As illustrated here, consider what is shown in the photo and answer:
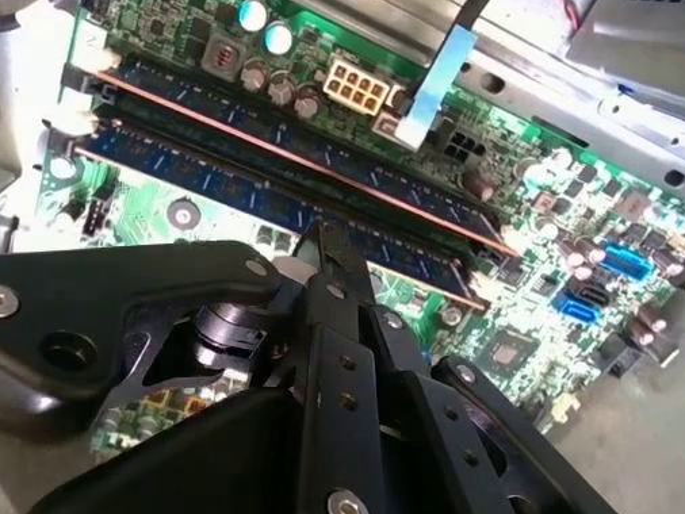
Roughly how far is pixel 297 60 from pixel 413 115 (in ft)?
0.13

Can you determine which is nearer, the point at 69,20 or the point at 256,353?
the point at 256,353

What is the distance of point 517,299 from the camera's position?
22.3 cm

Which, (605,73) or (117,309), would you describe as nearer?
(117,309)

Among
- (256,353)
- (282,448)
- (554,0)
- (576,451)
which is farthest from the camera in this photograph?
(576,451)

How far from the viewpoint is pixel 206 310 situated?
0.335 feet

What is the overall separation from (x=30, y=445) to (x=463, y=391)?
8.1 centimetres

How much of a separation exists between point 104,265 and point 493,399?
8.1 centimetres

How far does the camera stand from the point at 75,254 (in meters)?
0.08

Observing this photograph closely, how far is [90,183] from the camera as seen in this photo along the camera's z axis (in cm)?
18.4

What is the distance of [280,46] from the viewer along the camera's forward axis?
0.529ft

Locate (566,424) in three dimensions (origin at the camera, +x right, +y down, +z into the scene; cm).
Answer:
(10.6, 7.9, 25.6)

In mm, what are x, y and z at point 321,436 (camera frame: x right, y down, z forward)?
(-3, 24, 71)

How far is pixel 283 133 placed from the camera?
16.5 centimetres

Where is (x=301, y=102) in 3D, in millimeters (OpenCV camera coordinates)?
(-13, -48, 166)

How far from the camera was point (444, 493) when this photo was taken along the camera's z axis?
0.245 ft

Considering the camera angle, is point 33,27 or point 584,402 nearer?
point 33,27

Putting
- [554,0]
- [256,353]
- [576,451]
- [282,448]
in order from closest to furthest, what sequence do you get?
1. [282,448]
2. [256,353]
3. [554,0]
4. [576,451]

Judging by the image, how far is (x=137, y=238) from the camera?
19.6 centimetres

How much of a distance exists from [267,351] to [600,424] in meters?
0.19

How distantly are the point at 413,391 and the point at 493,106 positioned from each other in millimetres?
123

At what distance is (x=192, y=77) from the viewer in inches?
6.63

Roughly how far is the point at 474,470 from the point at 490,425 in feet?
0.09
